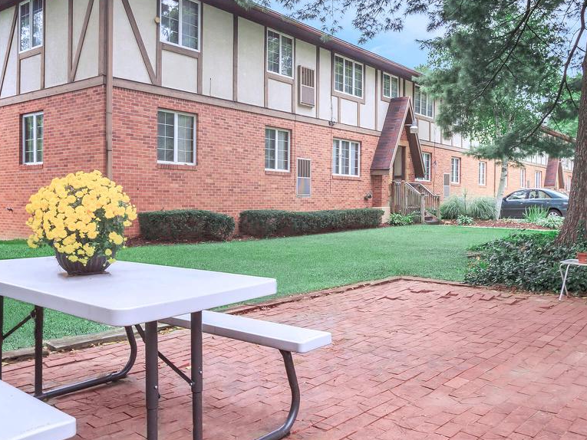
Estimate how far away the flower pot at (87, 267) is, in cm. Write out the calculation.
Endpoints: (56, 259), (111, 263)
Actual size: about 30.2 cm
Size in the image = sqrt((111 - 56)^2 + (263 - 259)^2) = 55 px
Focal length: about 520 px
Distance from the camera = focal length * actual size / size in the image = 520 * 30.2 / 55 = 285.5 cm
